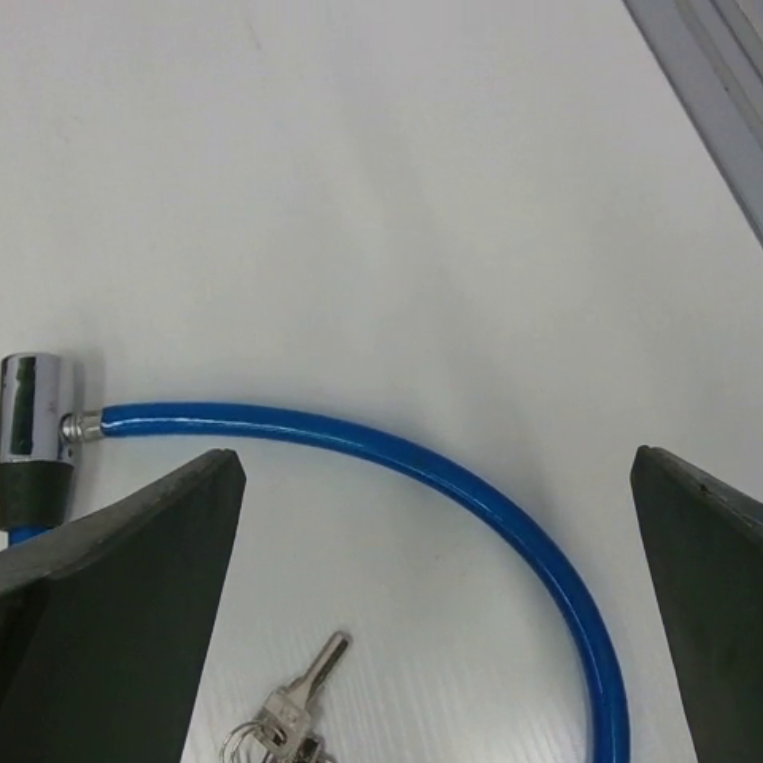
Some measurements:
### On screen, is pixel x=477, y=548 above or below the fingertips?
below

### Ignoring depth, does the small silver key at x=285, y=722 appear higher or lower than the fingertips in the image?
lower

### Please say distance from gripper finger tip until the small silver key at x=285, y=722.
12.7 centimeters

